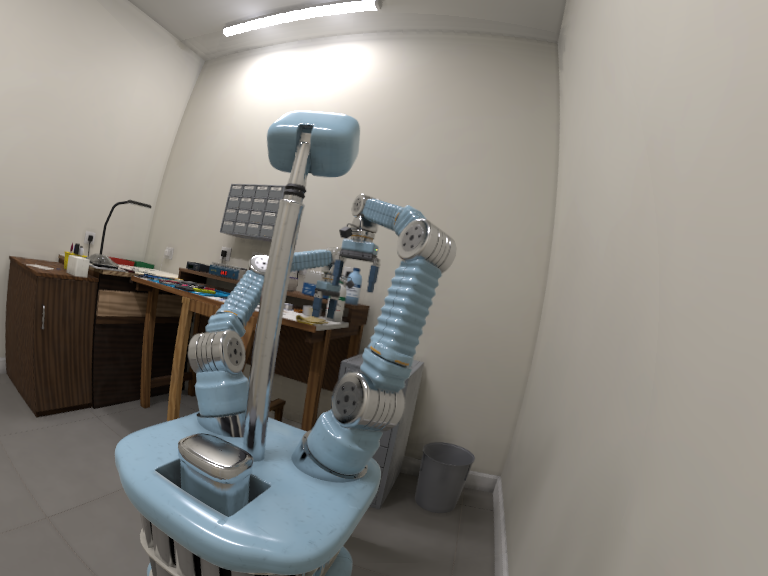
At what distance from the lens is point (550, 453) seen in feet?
2.91

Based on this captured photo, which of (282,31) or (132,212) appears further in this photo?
(132,212)

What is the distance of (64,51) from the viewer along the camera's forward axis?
3.759 feet

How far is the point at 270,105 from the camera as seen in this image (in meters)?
2.06

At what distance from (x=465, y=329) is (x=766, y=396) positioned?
1481 millimetres

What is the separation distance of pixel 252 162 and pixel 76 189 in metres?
1.25

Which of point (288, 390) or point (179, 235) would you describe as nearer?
point (288, 390)

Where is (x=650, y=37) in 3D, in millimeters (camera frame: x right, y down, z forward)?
(563, -529, 450)

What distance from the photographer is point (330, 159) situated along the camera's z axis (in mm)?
661

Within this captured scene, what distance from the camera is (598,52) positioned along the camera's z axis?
2.719 feet

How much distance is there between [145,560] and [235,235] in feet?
5.64

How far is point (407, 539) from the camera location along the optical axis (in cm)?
110.7

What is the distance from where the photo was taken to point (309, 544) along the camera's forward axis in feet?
1.41

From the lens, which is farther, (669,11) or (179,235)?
(179,235)

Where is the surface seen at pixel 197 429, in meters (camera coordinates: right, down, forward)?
(-0.435, 0.330, 0.692)

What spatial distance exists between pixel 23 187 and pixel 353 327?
216.6cm

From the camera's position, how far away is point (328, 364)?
1.78 meters

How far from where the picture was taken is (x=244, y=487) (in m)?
0.52

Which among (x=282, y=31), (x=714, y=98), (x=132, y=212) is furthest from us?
(x=132, y=212)

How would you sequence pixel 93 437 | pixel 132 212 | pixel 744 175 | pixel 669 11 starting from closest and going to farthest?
pixel 744 175
pixel 669 11
pixel 93 437
pixel 132 212

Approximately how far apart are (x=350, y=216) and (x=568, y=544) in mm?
1711

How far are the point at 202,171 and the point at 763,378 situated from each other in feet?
9.04

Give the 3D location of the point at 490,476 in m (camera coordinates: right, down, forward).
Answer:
(0.544, 0.963, 1.557)
